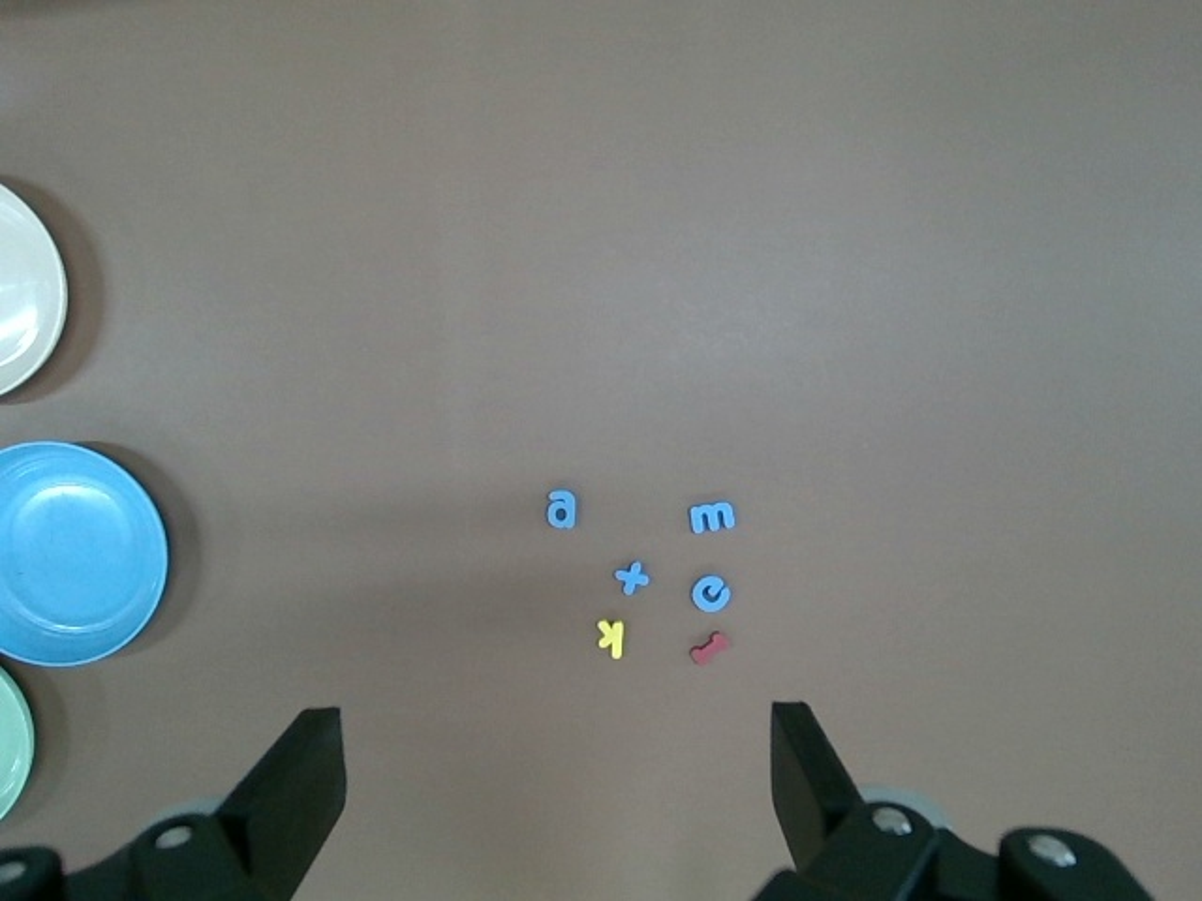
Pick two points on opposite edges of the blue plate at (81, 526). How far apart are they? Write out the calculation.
Real span ~ 18.8 cm
Edge pixels: (84, 449), (84, 663)
Span in pixels = 663 - 449 = 214 px
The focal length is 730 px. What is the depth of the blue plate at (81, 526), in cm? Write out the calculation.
Depth = focal length * real span / span in pixels = 730 * 18.8 / 214 = 64.1 cm
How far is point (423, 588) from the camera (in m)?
0.65
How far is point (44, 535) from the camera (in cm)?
64.4
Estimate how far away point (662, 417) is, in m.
0.63
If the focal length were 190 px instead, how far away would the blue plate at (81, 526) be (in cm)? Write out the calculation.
Depth = focal length * real span / span in pixels = 190 * 18.8 / 214 = 16.7 cm
